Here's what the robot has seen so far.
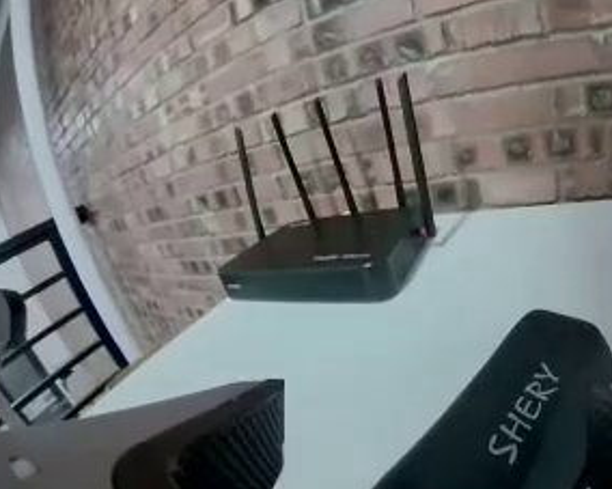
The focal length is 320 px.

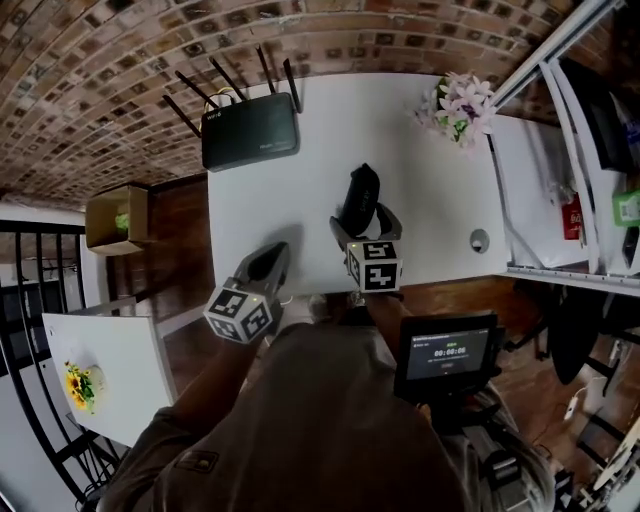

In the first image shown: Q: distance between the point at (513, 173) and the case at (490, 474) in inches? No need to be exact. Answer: roughly 17 inches
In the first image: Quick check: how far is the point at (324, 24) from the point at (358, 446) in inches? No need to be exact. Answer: approx 22 inches
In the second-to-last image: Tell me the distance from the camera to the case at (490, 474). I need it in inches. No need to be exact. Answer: Around 3 inches.
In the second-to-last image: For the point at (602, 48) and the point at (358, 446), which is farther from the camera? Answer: The point at (602, 48) is further away.
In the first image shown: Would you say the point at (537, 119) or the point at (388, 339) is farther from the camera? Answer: The point at (537, 119), by depth.
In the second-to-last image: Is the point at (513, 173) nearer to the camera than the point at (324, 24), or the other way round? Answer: Pretty sure it's the point at (513, 173).
